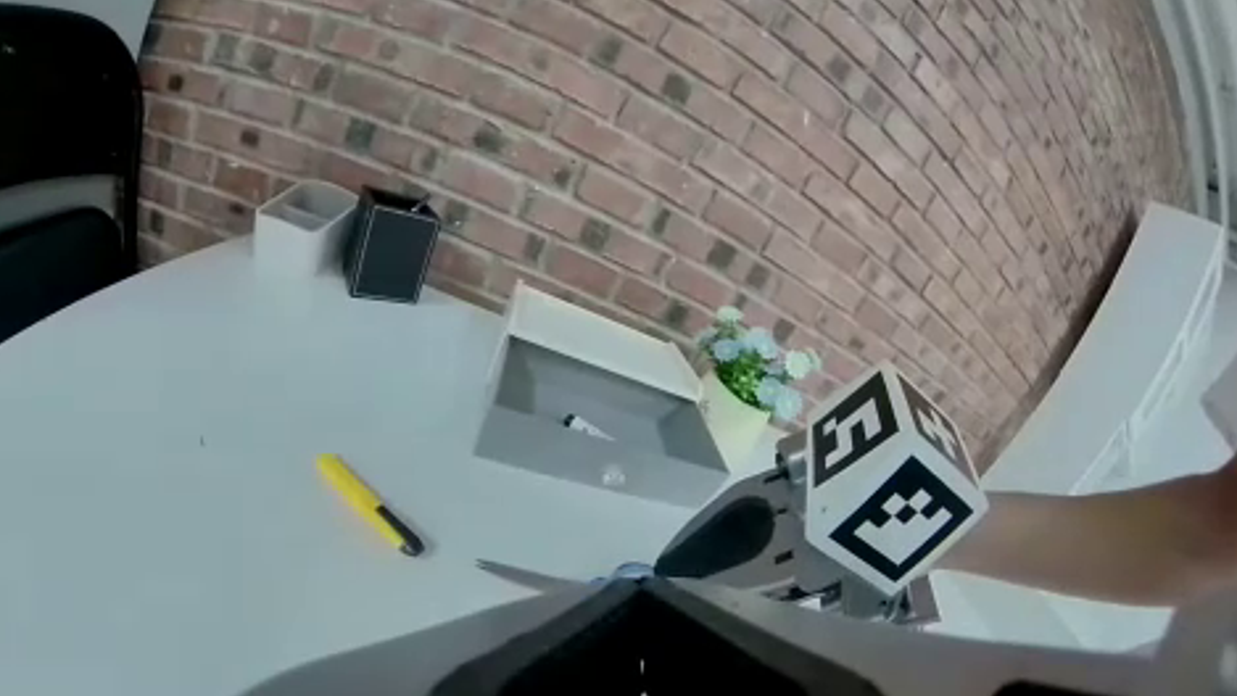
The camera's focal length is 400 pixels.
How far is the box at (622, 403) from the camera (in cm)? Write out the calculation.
True size: about 24.7 cm
Edge pixels: (494, 368), (705, 426)
Size in pixels = sqrt((705 - 494)^2 + (426 - 368)^2) = 219 px
Distance from the camera = focal length * true size / size in pixels = 400 * 24.7 / 219 = 45.1 cm
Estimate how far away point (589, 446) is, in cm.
32.8
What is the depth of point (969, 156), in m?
0.566
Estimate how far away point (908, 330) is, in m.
0.734
